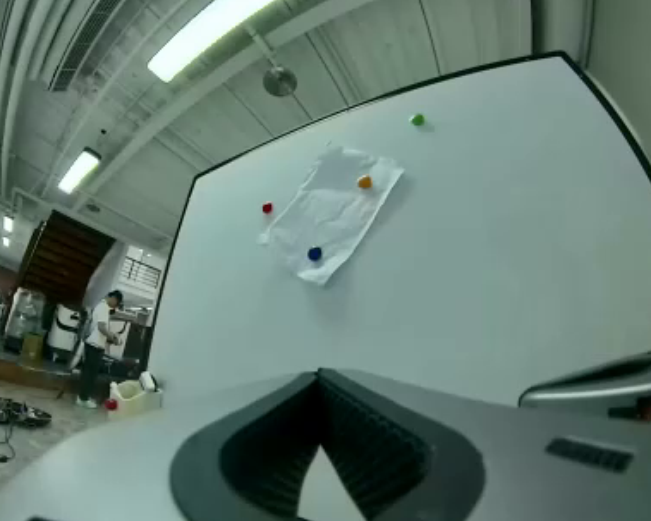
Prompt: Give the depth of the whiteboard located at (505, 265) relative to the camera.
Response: 342 mm

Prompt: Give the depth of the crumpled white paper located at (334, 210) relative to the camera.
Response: 525 mm

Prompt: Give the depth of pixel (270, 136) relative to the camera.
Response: 2003 mm

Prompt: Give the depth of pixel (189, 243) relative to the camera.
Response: 760 mm

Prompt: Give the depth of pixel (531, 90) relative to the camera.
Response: 393 mm

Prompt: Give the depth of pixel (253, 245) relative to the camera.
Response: 609 mm

